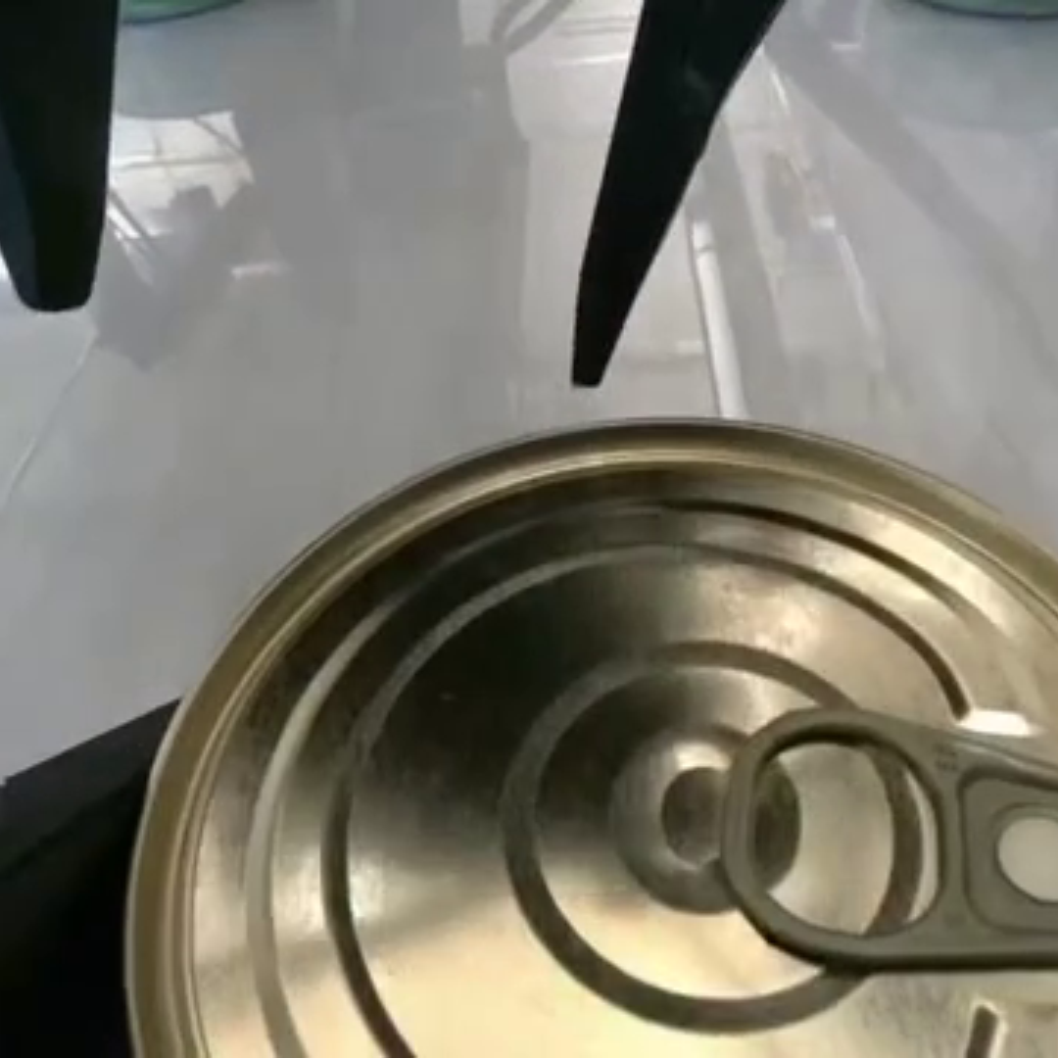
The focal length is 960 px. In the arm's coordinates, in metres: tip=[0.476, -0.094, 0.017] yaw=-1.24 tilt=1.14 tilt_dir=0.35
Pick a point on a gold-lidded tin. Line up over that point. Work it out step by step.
Gold-lidded tin: at (689, 768)
Going straight down, the gripper lands at: (652, 706)
Error right in the picture ≈ 0.001 m
Error up in the picture ≈ -0.024 m
Picture right, in the arm's axes = (cos(yaw), sin(yaw)) = (cos(-1.24), sin(-1.24)) = (0.325, -0.946)
Picture up, in the arm's axes = (-sin(yaw), cos(yaw)) = (0.946, 0.325)
Move = error right × picture right + error up × picture up = 0.001 × (0.325, -0.946) + (-0.024) × (0.946, 0.325) = (-0.022, -0.009) m
Goal = tip + move = (0.476, -0.094) + (-0.022, -0.009) = (0.454, -0.103) m
Length of the move = √((-0.022)² + (-0.009)²) = 0.024 m
Lined up before the move (within 0.02 m)? 0.024 ≥ 0.02, so no
